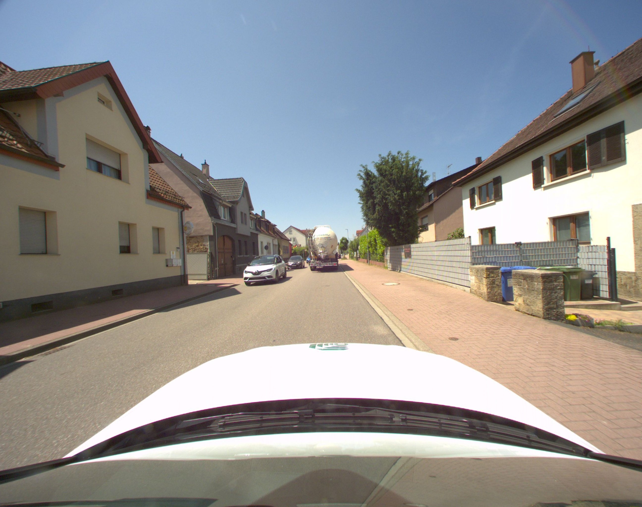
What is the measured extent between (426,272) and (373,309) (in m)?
6.24

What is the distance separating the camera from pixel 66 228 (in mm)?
7787

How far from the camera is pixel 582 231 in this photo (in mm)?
9380

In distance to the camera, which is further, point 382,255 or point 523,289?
point 382,255

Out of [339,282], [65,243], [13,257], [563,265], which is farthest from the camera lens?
[339,282]

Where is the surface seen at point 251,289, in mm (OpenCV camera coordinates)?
(-3572, 1767, 11630)

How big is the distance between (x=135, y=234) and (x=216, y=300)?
17.9ft

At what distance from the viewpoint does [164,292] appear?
36.7 ft

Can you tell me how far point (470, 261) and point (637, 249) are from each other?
16.6 ft

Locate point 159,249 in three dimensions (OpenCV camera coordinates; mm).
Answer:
(-8634, -140, 12471)

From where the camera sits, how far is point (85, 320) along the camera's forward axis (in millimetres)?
6267

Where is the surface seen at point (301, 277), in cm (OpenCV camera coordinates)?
(-160, 167, 1585)

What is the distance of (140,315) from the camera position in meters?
6.73

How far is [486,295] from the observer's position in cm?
698

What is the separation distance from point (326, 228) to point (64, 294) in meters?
15.0

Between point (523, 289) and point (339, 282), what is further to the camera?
point (339, 282)

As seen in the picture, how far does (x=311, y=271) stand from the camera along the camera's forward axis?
21.9m

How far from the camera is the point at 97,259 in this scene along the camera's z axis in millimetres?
8836

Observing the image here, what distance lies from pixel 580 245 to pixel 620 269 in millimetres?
1417

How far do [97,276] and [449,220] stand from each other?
24255 mm

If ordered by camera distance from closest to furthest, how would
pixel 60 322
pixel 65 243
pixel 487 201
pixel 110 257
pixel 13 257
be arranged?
pixel 60 322 → pixel 13 257 → pixel 65 243 → pixel 110 257 → pixel 487 201

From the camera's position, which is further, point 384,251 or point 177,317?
point 384,251

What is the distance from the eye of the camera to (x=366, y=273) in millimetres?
16272
